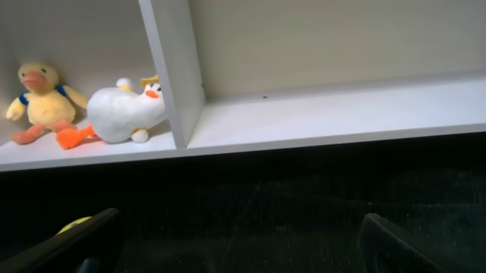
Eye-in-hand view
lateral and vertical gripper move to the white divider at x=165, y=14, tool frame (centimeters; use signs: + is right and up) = (-9.0, 6.6)
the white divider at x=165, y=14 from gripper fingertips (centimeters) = 26.3
